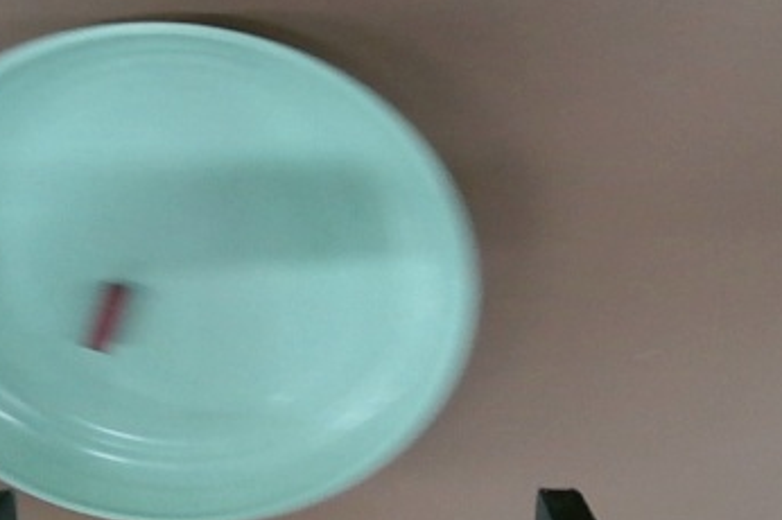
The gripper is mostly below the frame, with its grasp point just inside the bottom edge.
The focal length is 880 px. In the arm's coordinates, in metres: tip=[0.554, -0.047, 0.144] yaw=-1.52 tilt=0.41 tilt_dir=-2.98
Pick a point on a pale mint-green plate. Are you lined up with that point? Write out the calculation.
Pale mint-green plate: at (195, 166)
Where the gripper would land: (279, 161)
Offset right in the picture ≈ -0.027 m
Offset up in the picture ≈ -0.001 m
Picture right, in the arm's axes = (cos(yaw), sin(yaw)) = (cos(-1.52), sin(-1.52)) = (0.051, -0.999)
Picture up, in the arm's axes = (-sin(yaw), cos(yaw)) = (0.999, 0.051)
Move = offset right * picture right + offset up * picture up = -0.027 * (0.051, -0.999) + (-0.001) * (0.999, 0.051) = (-0.002, 0.027) m
New position = tip + move = (0.554, -0.047) + (-0.002, 0.027) = (0.552, -0.020) m
Length of the move = sqrt((-0.002)^2 + 0.027^2) = 0.027 m
Lined up (within 0.02 m)? 0.027 >= 0.02, so no
